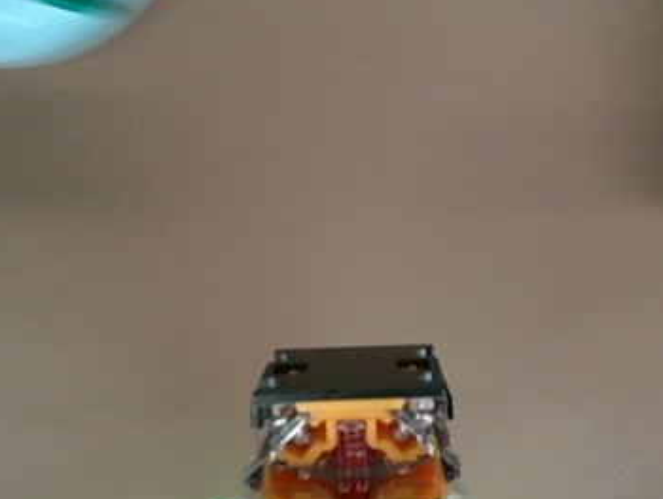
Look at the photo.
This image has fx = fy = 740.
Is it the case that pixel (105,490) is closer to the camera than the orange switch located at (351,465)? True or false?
False.

